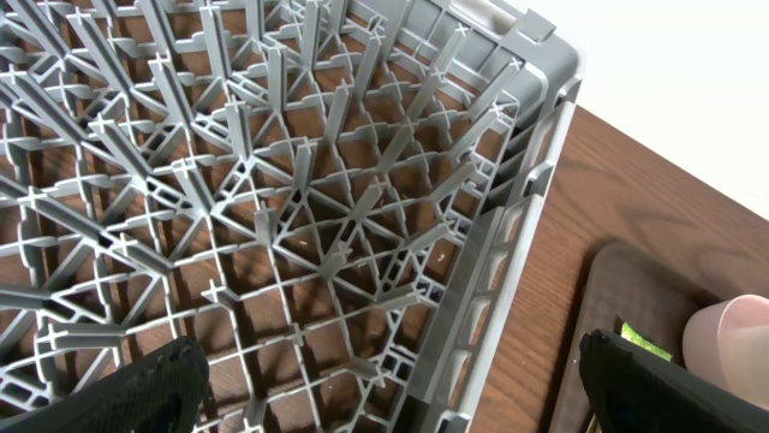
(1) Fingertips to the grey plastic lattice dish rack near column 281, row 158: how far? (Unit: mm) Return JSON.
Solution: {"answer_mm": 267}
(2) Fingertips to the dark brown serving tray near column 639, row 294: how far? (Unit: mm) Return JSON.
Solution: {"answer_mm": 402}
